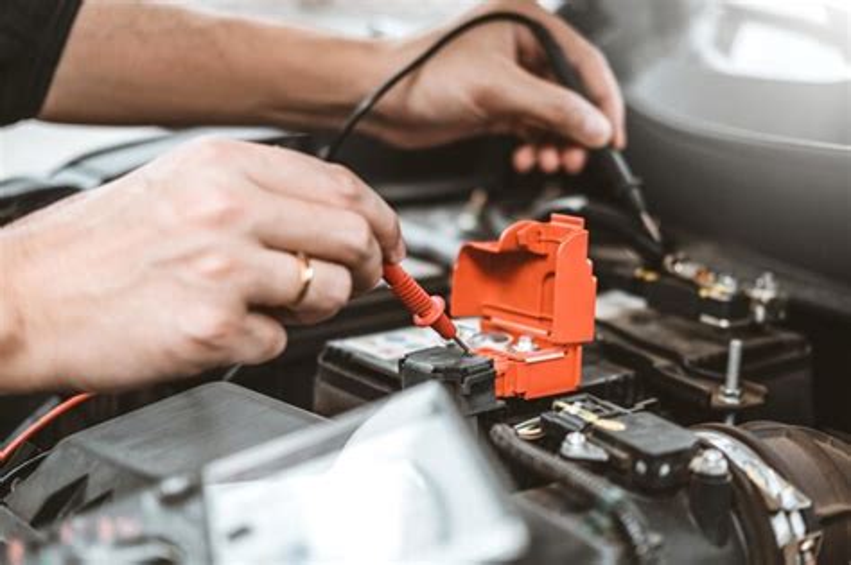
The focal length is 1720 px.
To grasp the bolt located at 733,373, what opening width is needed? (Unit: m) Answer in JSON.
Answer:
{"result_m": 0.007}
How wide should I open the fingers to get around the red multimeter probe located at 422,304? (Unit: m) Answer in JSON.
Answer:
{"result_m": 0.014}
To pick up the orange battery terminal cover located at 532,302, how wide is it across? (Unit: m) Answer in JSON.
Answer:
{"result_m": 0.066}
Work out how far the bolt located at 733,373 is from the orange battery terminal cover located at 532,302. (Unit: m) Answer in JSON.
Answer:
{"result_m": 0.122}
